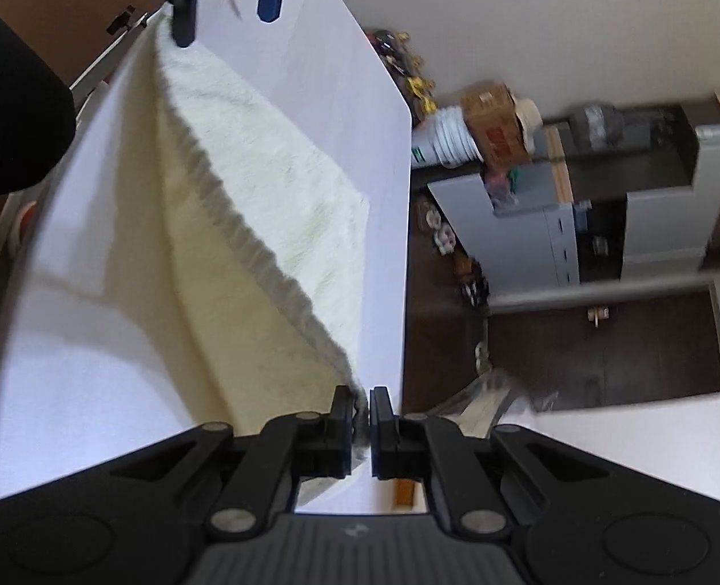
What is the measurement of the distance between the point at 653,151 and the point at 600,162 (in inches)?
15.03

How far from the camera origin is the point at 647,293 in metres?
2.94

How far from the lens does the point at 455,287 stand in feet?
9.71

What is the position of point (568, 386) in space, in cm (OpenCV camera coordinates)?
(162.9, 72.7, 297.7)

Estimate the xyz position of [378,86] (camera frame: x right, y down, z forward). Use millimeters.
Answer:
(24, -264, 499)

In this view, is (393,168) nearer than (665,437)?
Yes

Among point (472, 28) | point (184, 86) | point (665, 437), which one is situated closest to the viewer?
point (184, 86)

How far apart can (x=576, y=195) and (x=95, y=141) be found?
2.59 m

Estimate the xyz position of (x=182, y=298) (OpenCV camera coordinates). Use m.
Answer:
(-0.095, 0.003, 0.214)

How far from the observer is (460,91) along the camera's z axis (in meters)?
2.02

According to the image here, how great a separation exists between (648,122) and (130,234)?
8.754 ft

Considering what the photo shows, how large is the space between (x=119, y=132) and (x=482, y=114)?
1.97 m

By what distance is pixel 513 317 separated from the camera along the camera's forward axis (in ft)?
11.41

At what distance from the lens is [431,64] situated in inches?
73.95

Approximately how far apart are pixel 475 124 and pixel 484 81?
0.29 metres

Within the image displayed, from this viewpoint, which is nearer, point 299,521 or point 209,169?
point 299,521

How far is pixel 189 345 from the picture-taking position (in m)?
0.21

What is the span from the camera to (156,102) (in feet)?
0.67

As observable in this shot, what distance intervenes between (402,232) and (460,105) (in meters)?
1.82

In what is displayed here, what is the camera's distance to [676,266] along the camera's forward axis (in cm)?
266.0

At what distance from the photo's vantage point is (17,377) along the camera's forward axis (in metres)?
0.13

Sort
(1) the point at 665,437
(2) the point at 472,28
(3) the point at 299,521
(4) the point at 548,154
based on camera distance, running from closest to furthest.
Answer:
(3) the point at 299,521, (1) the point at 665,437, (2) the point at 472,28, (4) the point at 548,154

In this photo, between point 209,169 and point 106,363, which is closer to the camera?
point 106,363
